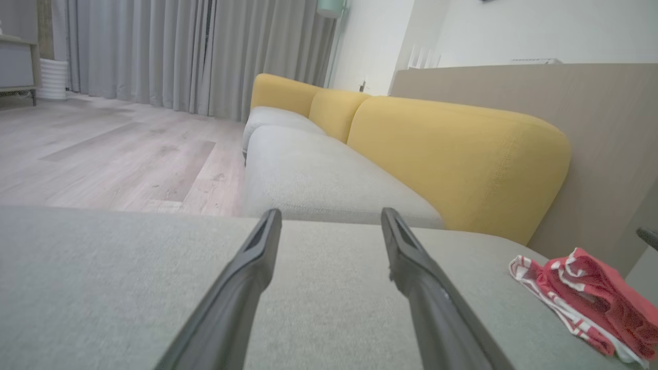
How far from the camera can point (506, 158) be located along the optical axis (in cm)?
67.8

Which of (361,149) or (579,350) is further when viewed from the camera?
(361,149)

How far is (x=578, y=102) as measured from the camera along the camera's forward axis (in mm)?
757

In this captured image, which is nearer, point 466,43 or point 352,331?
point 352,331

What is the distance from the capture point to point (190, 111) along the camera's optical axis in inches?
122.86

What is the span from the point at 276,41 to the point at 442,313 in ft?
12.13

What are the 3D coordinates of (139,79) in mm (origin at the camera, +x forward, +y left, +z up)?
(2844, 2193, 1360)

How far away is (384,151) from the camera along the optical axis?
1222 millimetres

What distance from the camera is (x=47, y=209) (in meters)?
0.31

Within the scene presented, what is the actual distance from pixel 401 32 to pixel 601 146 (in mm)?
1490

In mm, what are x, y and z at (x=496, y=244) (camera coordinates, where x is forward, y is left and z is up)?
(556, -374, -107)

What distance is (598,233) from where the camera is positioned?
2.236ft

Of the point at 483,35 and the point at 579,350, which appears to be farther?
the point at 483,35

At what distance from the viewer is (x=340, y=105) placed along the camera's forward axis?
184.1cm

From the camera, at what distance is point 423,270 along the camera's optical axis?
72 mm

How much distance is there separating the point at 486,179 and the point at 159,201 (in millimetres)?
1226

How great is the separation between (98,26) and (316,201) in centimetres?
361.3

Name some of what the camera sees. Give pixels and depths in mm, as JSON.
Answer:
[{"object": "folded red garment", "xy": [586, 302], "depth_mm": 324}]
